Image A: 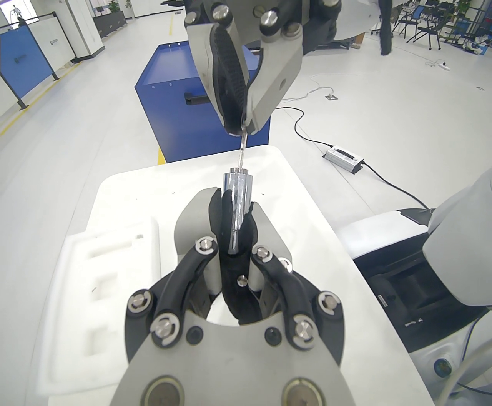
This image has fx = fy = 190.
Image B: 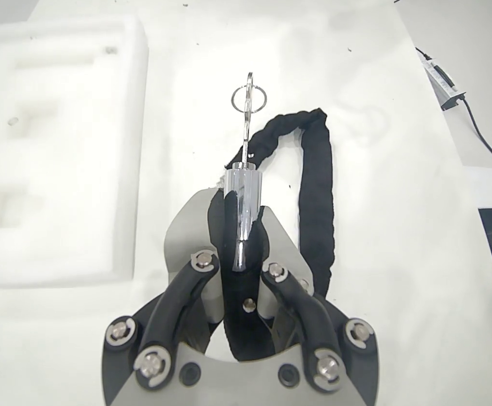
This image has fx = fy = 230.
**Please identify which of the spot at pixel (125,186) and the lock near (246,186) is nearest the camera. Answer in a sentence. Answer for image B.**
The lock near (246,186) is closer to the camera.

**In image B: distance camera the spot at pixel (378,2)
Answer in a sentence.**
It's 0.402 meters away.

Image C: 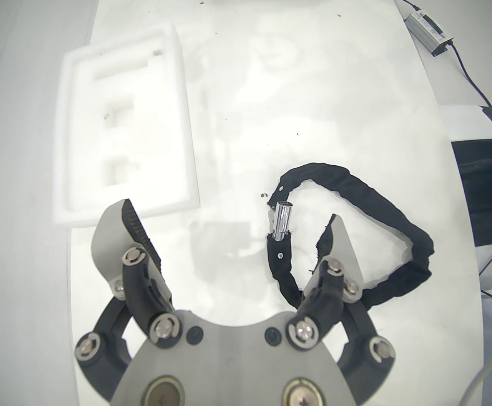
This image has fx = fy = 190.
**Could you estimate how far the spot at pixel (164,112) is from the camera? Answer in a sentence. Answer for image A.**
The spot at pixel (164,112) sits about 0.564 meters away.

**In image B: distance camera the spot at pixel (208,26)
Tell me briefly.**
Roughly 0.335 meters from the viewpoint.

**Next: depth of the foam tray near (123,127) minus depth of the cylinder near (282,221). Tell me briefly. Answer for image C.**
Close to 0.046 meters.

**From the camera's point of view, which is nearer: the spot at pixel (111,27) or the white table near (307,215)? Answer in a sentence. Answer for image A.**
The white table near (307,215) sits closer.

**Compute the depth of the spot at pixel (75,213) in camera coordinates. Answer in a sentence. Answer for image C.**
It's 0.241 meters away.

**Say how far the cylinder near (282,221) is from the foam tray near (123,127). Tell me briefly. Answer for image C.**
About 0.262 meters apart.

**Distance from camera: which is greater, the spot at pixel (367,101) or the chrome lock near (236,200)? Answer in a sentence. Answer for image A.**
My answer is the spot at pixel (367,101).

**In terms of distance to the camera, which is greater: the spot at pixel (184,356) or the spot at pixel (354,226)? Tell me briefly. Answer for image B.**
Farther: the spot at pixel (354,226)

